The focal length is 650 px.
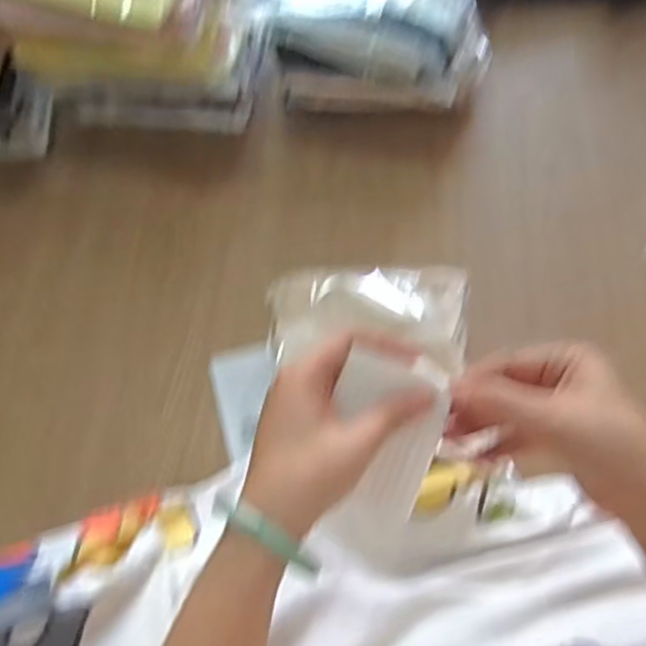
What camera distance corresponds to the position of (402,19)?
72.8 centimetres

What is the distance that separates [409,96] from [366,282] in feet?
0.878

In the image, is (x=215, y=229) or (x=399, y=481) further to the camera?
(x=215, y=229)

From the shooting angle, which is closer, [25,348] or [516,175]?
[25,348]

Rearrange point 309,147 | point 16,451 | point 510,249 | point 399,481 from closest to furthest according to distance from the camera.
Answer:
point 399,481 → point 16,451 → point 510,249 → point 309,147

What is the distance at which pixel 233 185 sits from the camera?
0.813 m

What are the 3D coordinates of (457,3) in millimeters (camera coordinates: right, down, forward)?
(162, -383, 761)

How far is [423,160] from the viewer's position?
0.815m

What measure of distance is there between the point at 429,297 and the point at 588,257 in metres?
0.209

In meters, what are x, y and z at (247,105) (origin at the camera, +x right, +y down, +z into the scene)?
(-0.097, -0.284, 0.852)

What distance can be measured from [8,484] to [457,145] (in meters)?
0.642

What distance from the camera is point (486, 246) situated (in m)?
0.758

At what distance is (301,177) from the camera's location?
0.814 m

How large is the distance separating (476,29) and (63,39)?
1.631 ft

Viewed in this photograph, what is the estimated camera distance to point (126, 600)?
402 millimetres

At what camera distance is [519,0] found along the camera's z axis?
38.75 inches

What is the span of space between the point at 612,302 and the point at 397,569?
0.400m

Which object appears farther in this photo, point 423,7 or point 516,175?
point 516,175

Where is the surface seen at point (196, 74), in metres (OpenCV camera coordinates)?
(-0.138, -0.274, 0.722)

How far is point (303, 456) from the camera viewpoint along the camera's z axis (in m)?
0.337

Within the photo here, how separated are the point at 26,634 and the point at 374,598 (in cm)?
22.4

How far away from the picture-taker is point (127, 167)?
32.48 inches

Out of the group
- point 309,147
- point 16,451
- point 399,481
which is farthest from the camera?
point 309,147
